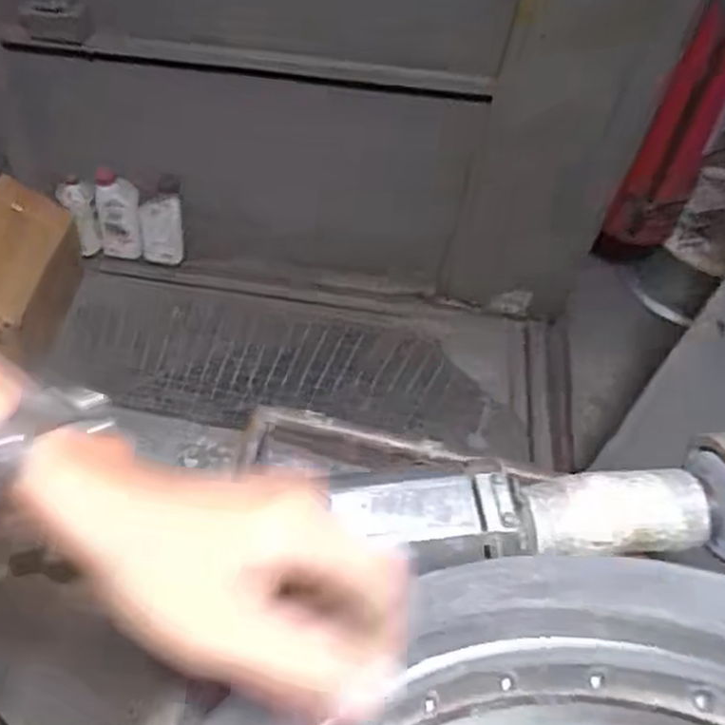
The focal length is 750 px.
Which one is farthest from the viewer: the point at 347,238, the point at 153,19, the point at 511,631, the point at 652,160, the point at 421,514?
the point at 347,238

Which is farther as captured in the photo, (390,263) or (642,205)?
(390,263)

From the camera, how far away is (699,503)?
24.81 inches

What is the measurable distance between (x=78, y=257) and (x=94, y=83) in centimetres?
43.3

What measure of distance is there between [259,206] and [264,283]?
195 millimetres

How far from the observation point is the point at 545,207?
1.63 m

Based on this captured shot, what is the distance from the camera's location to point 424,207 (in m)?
1.66

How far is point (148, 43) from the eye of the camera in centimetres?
133.1

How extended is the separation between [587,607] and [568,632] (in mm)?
29

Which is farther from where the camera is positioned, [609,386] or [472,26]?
[609,386]

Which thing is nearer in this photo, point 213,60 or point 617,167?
point 213,60

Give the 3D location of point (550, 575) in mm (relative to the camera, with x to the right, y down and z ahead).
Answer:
(90, 104, 401)

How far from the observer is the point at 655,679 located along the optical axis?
0.40 m

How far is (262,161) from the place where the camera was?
1.59 m

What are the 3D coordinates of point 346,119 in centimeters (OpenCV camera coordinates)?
(-3.8, -49.6, 148.4)

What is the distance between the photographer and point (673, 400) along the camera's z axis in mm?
998

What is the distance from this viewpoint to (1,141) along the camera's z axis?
1552 millimetres

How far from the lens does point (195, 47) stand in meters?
1.34

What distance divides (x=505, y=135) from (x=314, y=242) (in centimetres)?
48.0

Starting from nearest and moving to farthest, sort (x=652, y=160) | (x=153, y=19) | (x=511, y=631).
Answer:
(x=511, y=631) → (x=153, y=19) → (x=652, y=160)

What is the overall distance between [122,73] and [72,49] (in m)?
0.10

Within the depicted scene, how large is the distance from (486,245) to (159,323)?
797mm

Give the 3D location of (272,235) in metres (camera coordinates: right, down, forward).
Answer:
(-0.219, -0.305, 1.733)
